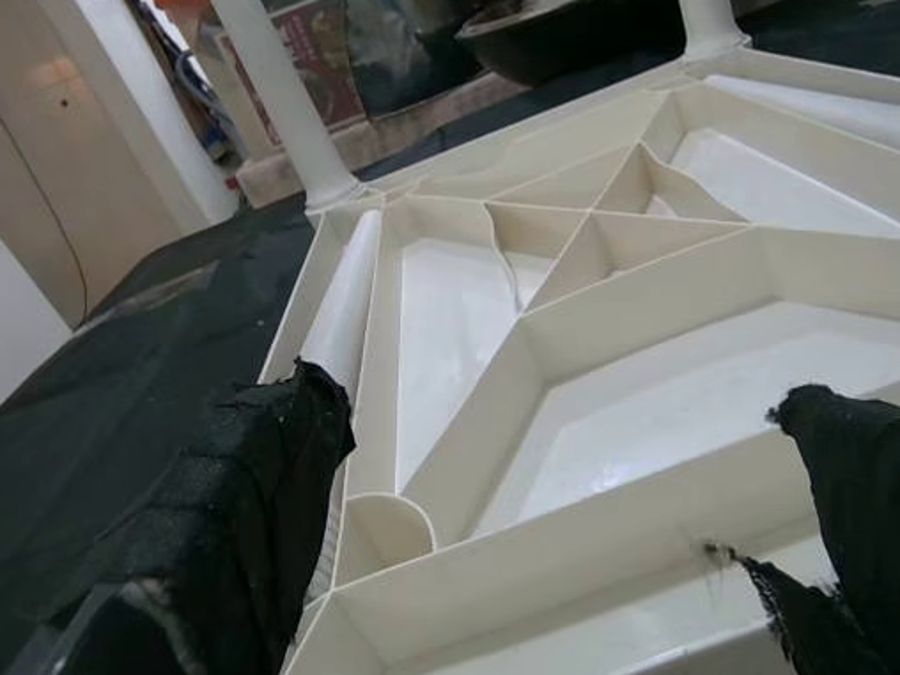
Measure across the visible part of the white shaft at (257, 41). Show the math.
True span: about 3.2 cm
Opposite edges: (237, 51), (277, 32)
Span in the image = sqrt((277 - 237)^2 + (51 - 32)^2) = 44 px
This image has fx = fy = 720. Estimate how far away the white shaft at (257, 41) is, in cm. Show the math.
Depth = focal length * true span / span in the image = 720 * 3.2 / 44 = 52.4 cm
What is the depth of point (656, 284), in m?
0.289
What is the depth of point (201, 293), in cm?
61.2
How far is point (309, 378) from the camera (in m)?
0.096
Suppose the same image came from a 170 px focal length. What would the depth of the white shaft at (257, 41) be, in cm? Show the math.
Depth = focal length * true span / span in the image = 170 * 3.2 / 44 = 12.4 cm
